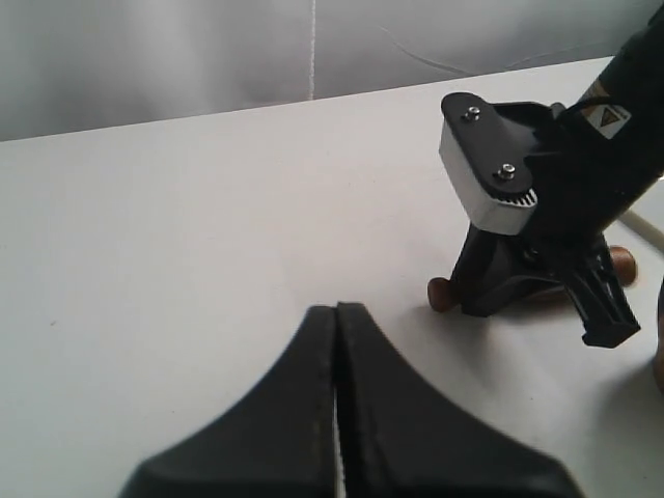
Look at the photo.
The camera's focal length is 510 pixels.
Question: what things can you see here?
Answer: there's a white tabletop, a black robotic gripper on the right, some brown objects near it, and a dark pointed shape at the bottom.

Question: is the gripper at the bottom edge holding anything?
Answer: no, it doesn't look like the dark gripper at the bottom is holding anything.

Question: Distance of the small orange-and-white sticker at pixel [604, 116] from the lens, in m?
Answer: 0.239 m

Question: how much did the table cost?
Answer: i can't tell what the table cost from a photo.

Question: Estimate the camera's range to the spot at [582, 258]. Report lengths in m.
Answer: 0.265 m

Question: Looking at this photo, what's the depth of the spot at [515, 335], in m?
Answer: 0.354 m

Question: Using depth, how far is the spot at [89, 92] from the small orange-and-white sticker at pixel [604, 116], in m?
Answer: 0.604 m

